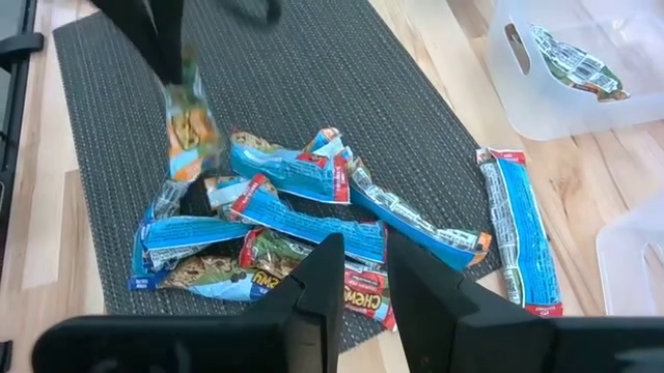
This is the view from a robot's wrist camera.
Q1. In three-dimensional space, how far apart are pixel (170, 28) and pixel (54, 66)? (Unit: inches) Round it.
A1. approx. 12 inches

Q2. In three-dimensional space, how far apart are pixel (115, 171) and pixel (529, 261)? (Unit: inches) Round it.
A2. approx. 15 inches

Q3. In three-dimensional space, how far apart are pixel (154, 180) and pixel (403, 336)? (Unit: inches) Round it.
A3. approx. 12 inches

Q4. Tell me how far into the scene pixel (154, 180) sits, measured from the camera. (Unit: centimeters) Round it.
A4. approx. 33 centimeters

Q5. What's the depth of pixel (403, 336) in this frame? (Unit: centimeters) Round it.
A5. approx. 9 centimeters

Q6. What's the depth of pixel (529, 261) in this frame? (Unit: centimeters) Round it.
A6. approx. 26 centimeters

